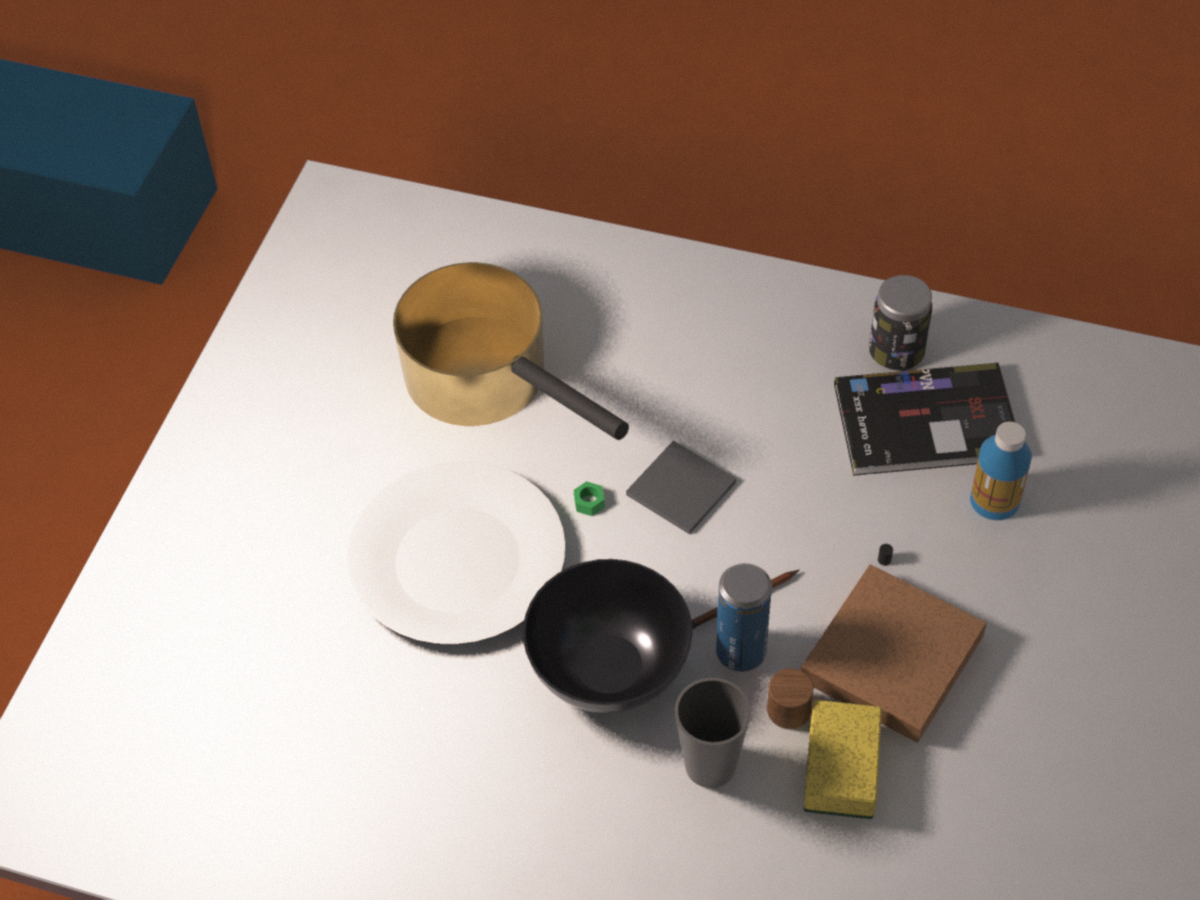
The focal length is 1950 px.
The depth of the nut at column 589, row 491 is 2.17 metres.
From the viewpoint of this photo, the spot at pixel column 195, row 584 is 2.12 metres away.
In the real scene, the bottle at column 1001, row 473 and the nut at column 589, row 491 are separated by 0.45 metres, point to point.
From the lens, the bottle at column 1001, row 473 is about 2.07 metres away.
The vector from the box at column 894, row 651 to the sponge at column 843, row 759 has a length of 0.14 metres.
